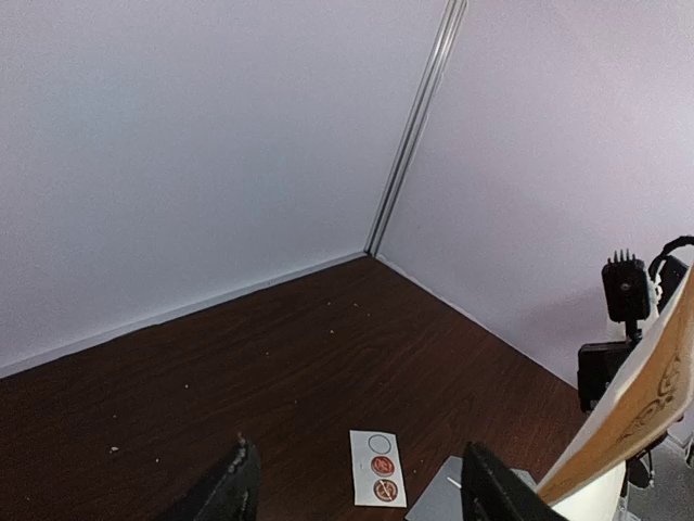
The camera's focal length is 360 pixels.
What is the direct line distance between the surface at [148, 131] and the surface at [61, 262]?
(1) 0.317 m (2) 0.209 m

(2) 0.209 m

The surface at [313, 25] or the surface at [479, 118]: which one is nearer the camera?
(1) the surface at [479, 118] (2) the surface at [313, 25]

(2) the surface at [313, 25]

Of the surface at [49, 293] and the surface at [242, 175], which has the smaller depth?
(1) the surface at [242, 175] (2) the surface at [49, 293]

(2) the surface at [49, 293]

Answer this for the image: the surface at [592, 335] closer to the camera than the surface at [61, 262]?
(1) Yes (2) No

(2) No

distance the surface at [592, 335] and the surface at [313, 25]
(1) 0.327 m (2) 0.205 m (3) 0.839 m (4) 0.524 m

(3) 0.839 m

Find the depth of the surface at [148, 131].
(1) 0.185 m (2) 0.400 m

(2) 0.400 m

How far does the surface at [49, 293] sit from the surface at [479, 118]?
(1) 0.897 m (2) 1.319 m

(1) 0.897 m

